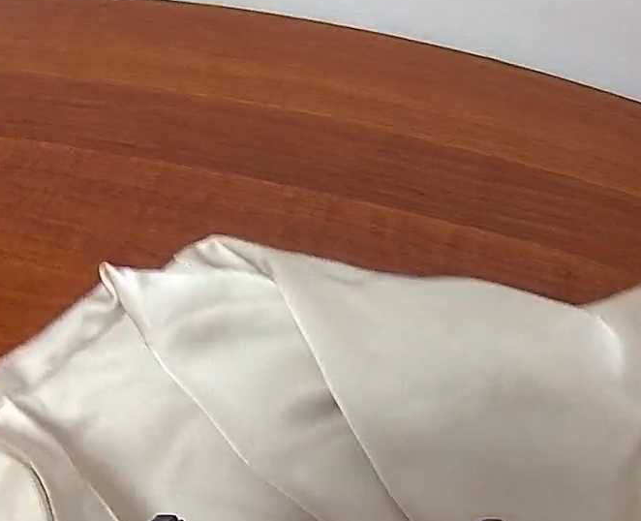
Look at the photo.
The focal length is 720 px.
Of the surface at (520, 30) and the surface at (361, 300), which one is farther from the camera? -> The surface at (520, 30)
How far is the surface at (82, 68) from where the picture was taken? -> 16.8 in
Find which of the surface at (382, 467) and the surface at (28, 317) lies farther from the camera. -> The surface at (28, 317)
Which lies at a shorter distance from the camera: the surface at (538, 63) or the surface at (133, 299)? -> The surface at (133, 299)
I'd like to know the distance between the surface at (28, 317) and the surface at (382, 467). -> 6.6 in
